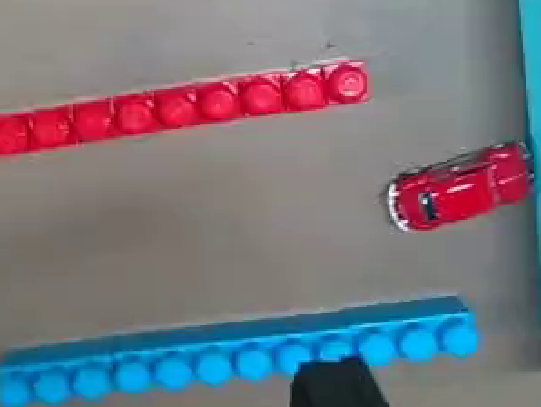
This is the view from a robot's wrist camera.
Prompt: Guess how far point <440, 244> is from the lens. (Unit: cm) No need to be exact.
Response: 59 cm

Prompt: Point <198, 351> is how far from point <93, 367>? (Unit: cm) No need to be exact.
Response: 8 cm

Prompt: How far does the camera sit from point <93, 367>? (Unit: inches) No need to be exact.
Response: 21 in

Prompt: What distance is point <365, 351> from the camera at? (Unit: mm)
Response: 550 mm

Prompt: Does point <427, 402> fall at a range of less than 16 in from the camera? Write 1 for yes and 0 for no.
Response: 0

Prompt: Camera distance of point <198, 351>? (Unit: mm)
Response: 553 mm

